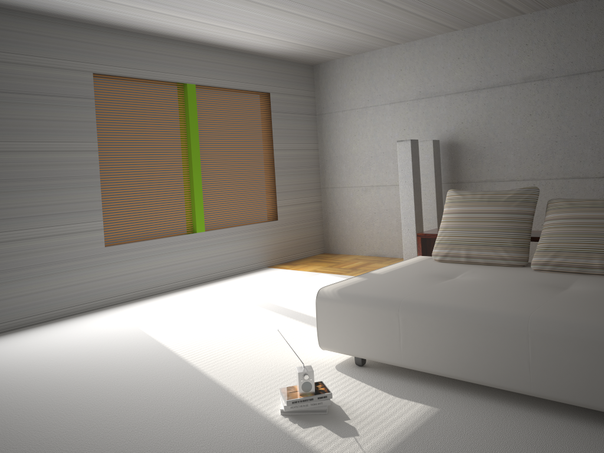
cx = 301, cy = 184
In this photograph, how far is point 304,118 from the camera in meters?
8.45

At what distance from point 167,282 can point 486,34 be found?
5.14 meters

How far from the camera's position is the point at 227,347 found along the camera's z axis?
4.15 metres

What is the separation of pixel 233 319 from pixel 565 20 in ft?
16.7

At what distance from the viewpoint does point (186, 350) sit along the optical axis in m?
4.13

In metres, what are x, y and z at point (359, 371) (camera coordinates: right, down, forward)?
(0.38, 1.25, 3.47)

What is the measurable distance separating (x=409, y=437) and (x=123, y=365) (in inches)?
89.1

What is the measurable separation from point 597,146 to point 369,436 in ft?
16.0

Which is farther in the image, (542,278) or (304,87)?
(304,87)

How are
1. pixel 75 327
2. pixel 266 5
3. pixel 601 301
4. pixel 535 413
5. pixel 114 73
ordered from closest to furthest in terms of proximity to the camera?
1. pixel 535 413
2. pixel 601 301
3. pixel 75 327
4. pixel 266 5
5. pixel 114 73

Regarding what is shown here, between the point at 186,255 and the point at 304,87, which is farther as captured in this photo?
the point at 304,87

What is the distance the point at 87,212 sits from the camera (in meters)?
5.65

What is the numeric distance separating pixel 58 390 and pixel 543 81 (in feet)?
19.7

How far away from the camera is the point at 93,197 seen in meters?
5.71

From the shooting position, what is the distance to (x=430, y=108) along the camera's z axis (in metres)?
7.34

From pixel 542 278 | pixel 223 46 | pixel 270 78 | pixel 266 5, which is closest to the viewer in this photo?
pixel 542 278

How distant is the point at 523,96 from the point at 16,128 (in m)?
5.77

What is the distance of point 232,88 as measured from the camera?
7.29 m

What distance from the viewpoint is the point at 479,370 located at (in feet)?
9.57

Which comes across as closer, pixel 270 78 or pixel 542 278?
pixel 542 278

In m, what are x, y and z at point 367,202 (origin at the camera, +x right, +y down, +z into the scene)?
(1.02, 0.28, 8.13)

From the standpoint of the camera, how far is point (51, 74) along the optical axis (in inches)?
213

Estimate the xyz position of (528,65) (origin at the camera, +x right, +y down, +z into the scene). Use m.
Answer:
(2.81, -1.48, 6.45)
